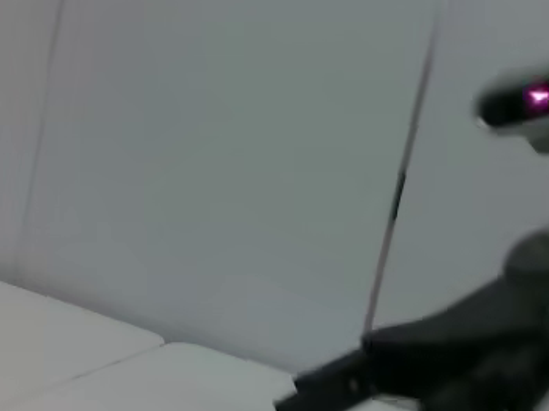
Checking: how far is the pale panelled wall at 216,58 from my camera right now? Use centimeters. 83 centimeters.
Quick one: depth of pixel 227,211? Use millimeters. 834 millimeters.
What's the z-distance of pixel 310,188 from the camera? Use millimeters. 805 millimeters.
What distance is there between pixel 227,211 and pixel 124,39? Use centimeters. 19 centimeters.
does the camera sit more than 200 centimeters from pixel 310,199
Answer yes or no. No.
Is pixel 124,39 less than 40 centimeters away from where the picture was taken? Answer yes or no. No.
